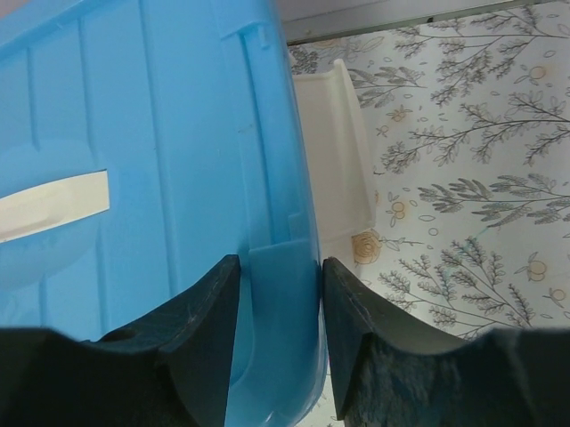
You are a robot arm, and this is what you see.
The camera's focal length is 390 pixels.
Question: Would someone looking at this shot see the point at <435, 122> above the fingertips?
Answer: yes

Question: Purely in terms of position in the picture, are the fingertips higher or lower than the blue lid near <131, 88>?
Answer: lower

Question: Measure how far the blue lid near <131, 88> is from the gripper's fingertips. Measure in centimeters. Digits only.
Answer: 11.5

